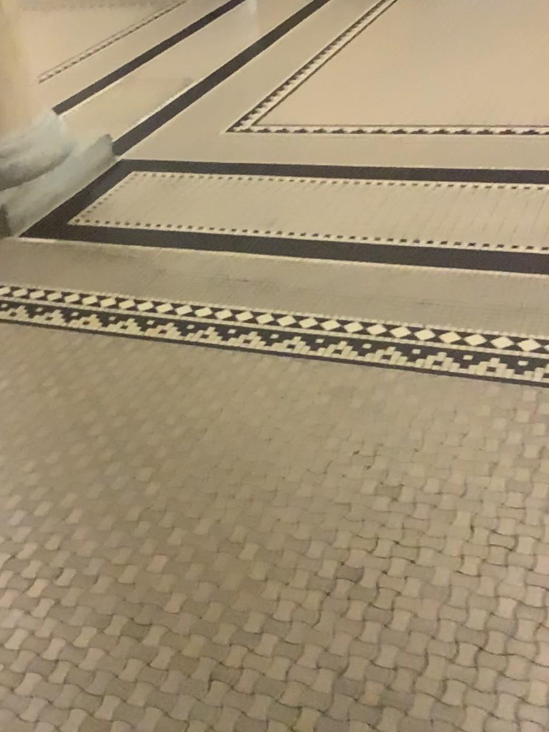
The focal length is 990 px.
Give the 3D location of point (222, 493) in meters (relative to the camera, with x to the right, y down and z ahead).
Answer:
(-0.11, 0.26, 2.04)

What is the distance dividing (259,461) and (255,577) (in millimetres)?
338

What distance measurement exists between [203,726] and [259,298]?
1.39 meters

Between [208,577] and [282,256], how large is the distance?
1322mm

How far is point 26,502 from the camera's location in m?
2.07

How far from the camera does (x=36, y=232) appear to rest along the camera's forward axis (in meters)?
3.31

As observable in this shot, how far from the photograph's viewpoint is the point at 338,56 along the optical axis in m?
4.66

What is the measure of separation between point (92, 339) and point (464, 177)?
1.39 metres

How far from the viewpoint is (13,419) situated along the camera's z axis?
2351 mm

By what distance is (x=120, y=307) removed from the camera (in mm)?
2779

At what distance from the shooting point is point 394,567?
5.93ft

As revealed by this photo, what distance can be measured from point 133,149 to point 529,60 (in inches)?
69.6

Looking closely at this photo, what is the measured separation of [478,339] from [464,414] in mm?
317

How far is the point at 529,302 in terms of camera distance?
2554 millimetres

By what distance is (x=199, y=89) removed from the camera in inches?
174

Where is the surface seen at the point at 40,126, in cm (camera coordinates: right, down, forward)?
(-86, -88, 357)

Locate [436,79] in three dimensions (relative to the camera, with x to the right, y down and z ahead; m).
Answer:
(0.69, -1.21, 4.18)

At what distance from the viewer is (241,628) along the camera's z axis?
173 cm
